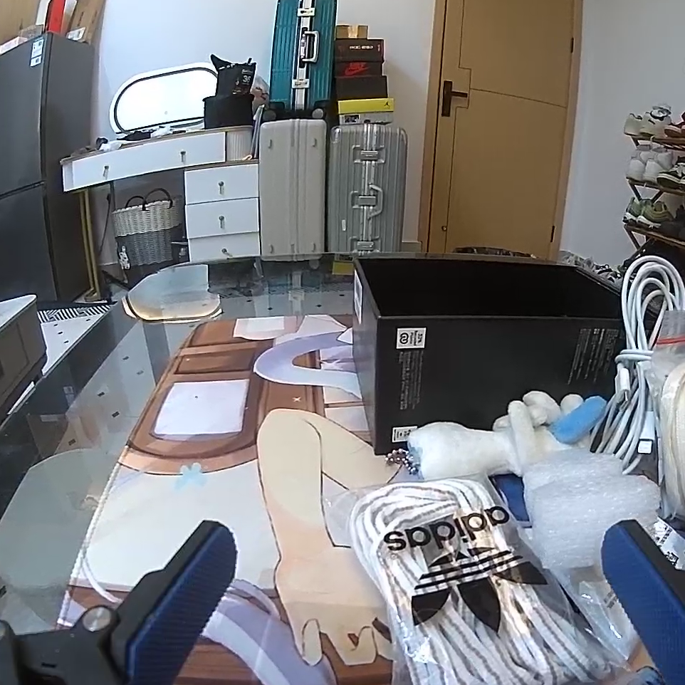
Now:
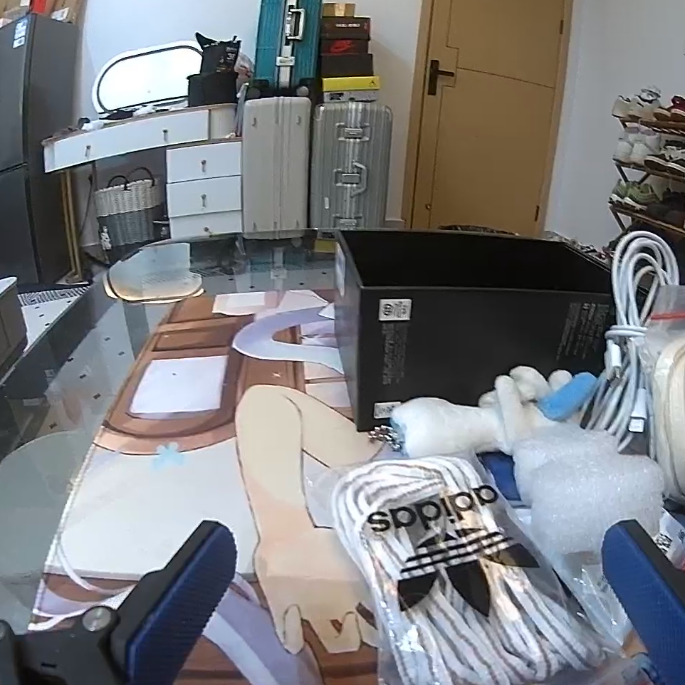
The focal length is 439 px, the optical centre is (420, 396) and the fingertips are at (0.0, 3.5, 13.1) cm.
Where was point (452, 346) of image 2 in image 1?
[466, 373]
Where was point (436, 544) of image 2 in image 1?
[449, 562]
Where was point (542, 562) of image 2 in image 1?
[550, 579]
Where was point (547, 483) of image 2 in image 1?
[544, 501]
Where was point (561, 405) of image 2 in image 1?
[572, 429]
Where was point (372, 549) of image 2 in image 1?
[388, 567]
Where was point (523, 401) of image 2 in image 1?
[534, 425]
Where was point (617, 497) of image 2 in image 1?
[611, 514]
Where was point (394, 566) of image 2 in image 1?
[409, 583]
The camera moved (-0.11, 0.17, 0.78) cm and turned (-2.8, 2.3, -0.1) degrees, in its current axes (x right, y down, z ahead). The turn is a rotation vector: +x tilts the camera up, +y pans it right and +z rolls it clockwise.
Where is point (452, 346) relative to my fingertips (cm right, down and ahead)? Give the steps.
In image 1: (466, 373)
Lens distortion: small
With the camera's turn undone = (466, 373) rotated by (2.8, -2.3, 0.1) degrees = (448, 352)
Shift in y = 352 - 346 = 6 px, too small to triangulate
Depth by eye ~ 20.1 cm
Right of the camera = (x - centre x) * depth / focal length = (452 - 420) * 20.1 / 439 = 1.5 cm
Down from the camera = (y - centre y) * depth / focal length = (346 - 396) * 20.1 / 439 = -2.3 cm
From the fingertips = (right, down, depth) - fingertips = (1.5, -2.3, 20.1) - (0.0, 3.5, 13.1) = (1.5, -5.8, 7.0) cm
If I closed now, would that point be between the fingertips? no
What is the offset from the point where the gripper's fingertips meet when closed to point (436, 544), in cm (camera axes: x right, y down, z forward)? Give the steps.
In image 1: (449, 562)
Lens distortion: small
With the camera's turn undone = (449, 562) rotated by (2.8, -2.3, 0.1) degrees = (431, 538)
Shift in y = 538 - 544 = -6 px, too small to triangulate
Depth by eye ~ 13.2 cm
Right of the camera ~ 0.5 cm
Down from the camera ~ 4.6 cm
From the fingertips = (right, down, depth) - fingertips = (0.5, 4.6, 13.2) - (0.0, 3.5, 13.1) = (0.5, 1.1, 0.1) cm
If I closed now, would that point be between the fingertips? maybe
